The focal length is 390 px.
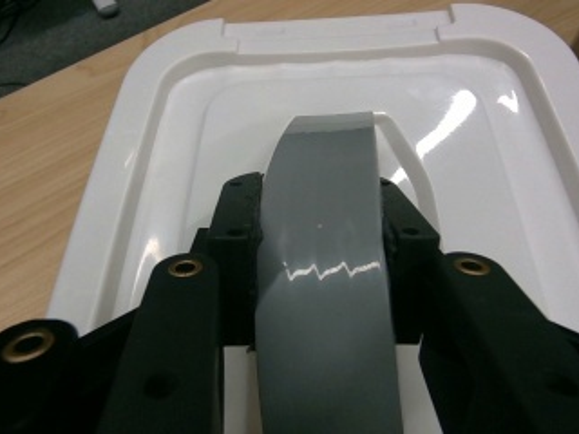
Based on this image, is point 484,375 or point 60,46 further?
point 60,46

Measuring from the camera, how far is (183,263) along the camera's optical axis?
7.7 cm

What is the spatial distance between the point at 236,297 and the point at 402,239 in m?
0.037

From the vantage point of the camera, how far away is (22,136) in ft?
0.857

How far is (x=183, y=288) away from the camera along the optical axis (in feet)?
0.227

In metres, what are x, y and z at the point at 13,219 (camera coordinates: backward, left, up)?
(-0.229, 0.165, -0.002)

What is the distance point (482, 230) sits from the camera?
178 mm

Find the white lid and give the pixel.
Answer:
(169, 181)

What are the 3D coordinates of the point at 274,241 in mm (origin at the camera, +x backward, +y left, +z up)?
(-87, 3, -5)

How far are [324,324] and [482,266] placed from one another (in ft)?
0.108

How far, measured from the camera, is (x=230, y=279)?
0.267ft

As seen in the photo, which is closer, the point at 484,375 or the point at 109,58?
the point at 484,375

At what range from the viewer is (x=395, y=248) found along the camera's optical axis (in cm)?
8.5

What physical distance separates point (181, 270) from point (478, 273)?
0.058 meters

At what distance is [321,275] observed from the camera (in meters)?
0.083

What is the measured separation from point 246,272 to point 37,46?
5.445 ft

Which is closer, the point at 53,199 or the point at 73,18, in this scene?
the point at 53,199

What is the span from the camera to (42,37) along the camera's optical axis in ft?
4.504
